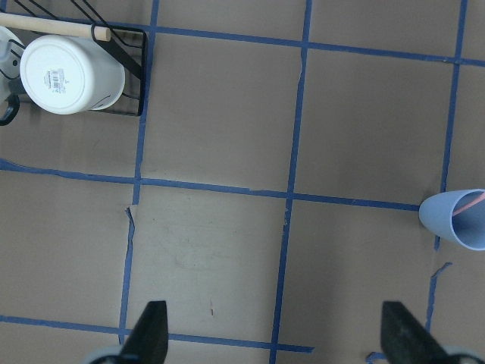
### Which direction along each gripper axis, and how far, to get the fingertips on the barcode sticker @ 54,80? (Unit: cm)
22.9 cm left, 14.7 cm up, 25.4 cm forward

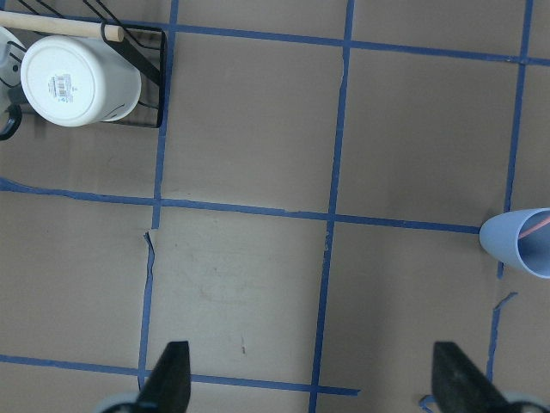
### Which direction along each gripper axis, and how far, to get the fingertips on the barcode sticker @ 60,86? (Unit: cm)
22.9 cm left, 15.0 cm up, 25.1 cm forward

